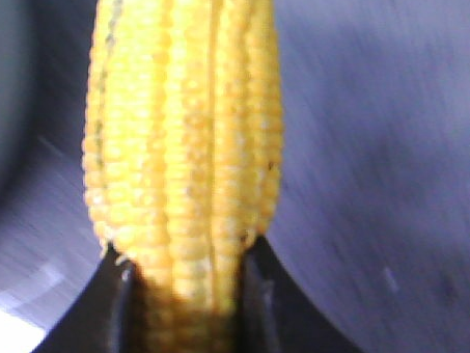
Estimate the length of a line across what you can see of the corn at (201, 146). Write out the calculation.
Actual span ≈ 4.2 cm
Edge pixels: (83, 146), (281, 146)
Span in pixels = 281 - 83 = 198 px
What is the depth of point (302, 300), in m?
0.081
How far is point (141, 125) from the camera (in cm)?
9.5
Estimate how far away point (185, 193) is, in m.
0.094
